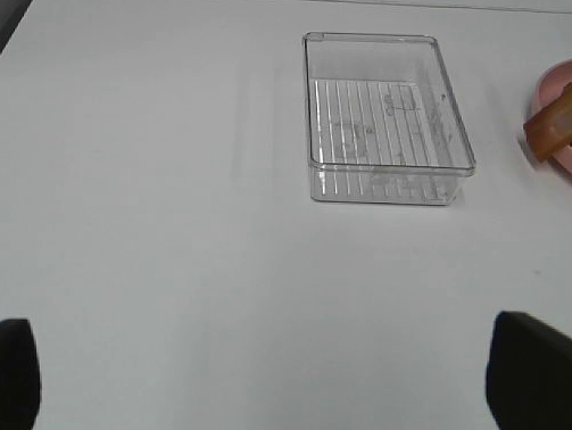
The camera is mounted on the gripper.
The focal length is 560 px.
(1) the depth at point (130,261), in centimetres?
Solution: Somewhere near 42.4 centimetres.
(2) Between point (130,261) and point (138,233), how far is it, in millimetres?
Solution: approx 27 millimetres
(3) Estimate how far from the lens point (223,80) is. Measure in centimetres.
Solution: Estimated at 57.8 centimetres.
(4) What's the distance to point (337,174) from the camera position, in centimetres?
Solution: That's 45.7 centimetres.
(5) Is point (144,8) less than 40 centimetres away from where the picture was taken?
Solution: No.
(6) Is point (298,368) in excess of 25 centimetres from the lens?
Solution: Yes.
